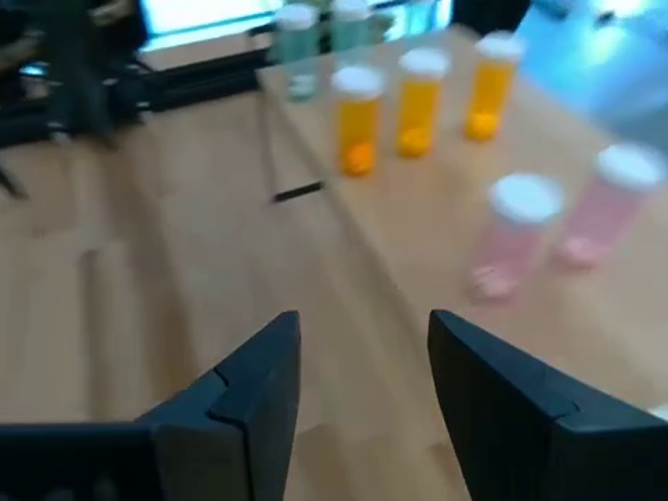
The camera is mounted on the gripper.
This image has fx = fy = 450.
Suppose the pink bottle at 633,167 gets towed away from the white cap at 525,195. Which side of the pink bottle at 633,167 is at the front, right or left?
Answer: right
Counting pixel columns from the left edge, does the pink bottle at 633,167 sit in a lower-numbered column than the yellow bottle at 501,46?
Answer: no
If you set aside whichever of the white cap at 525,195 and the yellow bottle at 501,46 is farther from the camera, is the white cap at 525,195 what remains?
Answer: yes
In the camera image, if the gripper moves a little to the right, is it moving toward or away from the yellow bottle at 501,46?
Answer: toward
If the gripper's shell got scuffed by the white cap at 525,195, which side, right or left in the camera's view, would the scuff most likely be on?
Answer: right
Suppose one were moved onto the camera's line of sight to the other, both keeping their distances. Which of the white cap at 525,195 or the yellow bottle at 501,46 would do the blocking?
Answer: the white cap
